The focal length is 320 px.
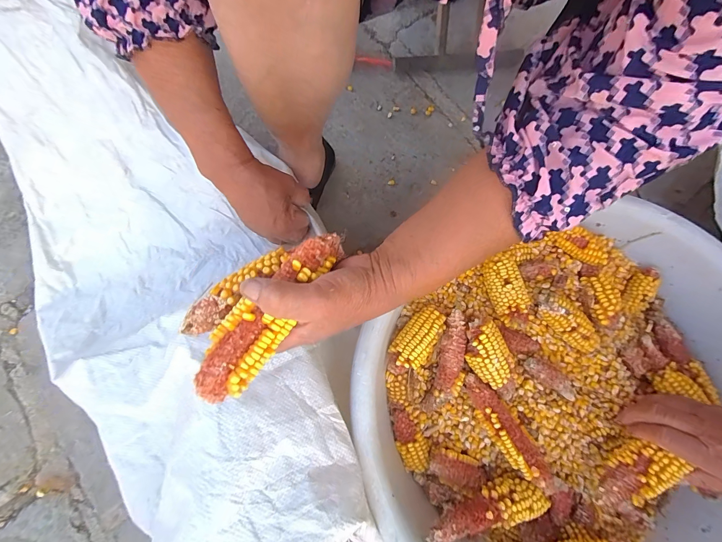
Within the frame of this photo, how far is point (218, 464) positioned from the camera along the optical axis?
0.825ft

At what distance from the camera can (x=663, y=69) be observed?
17.1cm

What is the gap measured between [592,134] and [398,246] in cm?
14.5

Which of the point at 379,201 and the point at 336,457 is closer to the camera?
the point at 336,457

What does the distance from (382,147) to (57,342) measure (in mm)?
543

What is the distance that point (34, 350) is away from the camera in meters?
0.484

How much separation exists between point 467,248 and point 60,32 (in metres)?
0.508

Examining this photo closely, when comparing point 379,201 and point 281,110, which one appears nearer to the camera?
point 281,110

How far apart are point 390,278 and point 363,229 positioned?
1.006 feet

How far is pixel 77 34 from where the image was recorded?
1.177ft

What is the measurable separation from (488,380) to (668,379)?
206mm

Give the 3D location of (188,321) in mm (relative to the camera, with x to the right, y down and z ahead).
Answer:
(-142, 41, 260)

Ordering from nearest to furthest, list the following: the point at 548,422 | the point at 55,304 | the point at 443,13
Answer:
the point at 548,422 → the point at 55,304 → the point at 443,13

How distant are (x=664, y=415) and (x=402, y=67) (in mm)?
636

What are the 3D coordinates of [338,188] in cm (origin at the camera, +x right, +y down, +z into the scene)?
(-3.9, -14.4, 55.5)

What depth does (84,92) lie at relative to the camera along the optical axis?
38.0cm

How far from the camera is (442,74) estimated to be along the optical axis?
0.611m

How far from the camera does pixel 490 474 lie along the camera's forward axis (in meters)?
0.387

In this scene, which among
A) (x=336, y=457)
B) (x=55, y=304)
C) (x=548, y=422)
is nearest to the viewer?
(x=336, y=457)

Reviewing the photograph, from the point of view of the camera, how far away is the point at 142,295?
1.409 feet

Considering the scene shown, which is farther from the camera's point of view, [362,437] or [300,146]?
[300,146]

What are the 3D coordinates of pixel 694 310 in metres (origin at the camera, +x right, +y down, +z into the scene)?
(0.426, 0.051, 0.405)

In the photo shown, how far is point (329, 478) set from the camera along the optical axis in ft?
0.925
